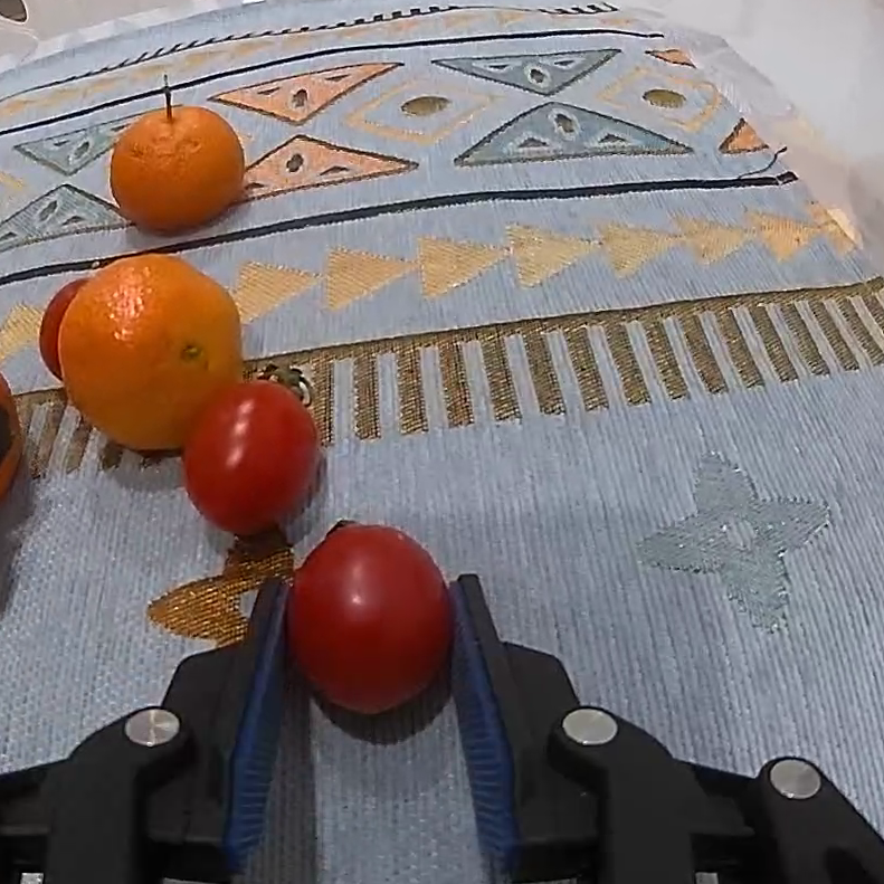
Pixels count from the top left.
> Verify: width of the red tomato near column 364, row 600 > 1 centimetre?
yes
> How far back from the lens is the red tomato near column 364, row 600?
10.5 centimetres
